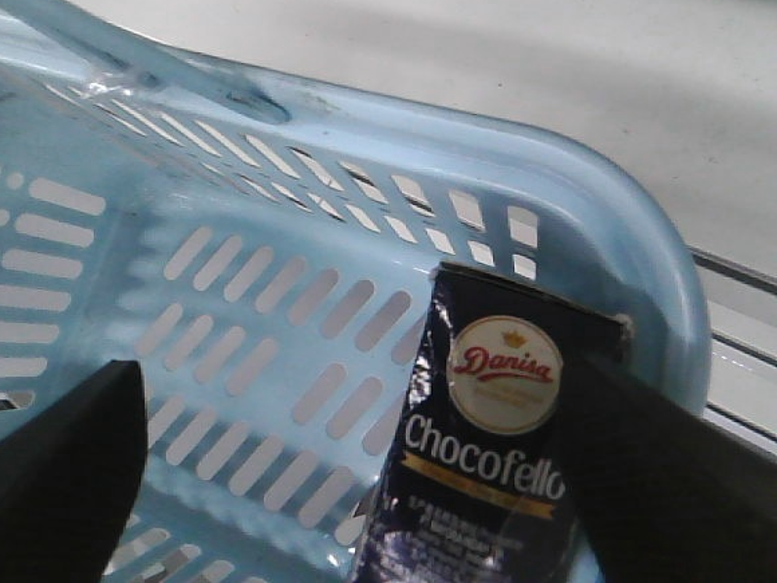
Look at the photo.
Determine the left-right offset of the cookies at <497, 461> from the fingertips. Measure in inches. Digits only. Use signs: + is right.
+1.4
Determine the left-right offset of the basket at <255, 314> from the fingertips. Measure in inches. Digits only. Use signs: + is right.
-1.9
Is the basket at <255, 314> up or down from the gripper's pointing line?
down
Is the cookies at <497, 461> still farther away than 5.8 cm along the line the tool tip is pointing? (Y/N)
N.
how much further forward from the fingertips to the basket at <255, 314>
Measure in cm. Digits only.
21.5
